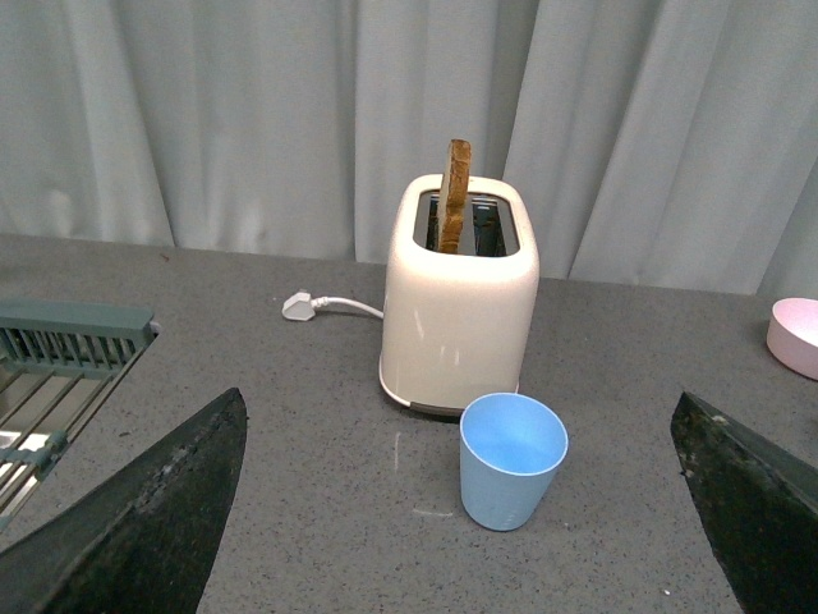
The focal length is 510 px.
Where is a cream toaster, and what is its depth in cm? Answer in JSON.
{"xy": [460, 299], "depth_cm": 40.8}
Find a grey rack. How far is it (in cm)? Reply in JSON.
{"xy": [64, 339], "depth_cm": 59.5}
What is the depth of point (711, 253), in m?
0.684
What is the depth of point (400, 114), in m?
0.625
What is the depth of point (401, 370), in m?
0.458
